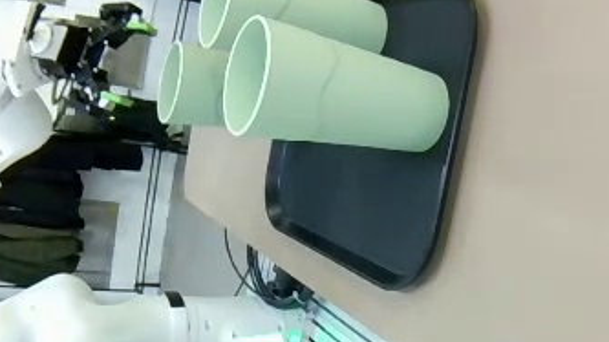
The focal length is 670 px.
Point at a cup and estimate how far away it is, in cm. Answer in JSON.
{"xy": [299, 83], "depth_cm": 43.2}
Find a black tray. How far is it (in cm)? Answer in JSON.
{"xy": [368, 209], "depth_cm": 60.5}
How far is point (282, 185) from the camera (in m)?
0.769
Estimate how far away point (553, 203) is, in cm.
41.4
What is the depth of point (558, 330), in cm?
40.4
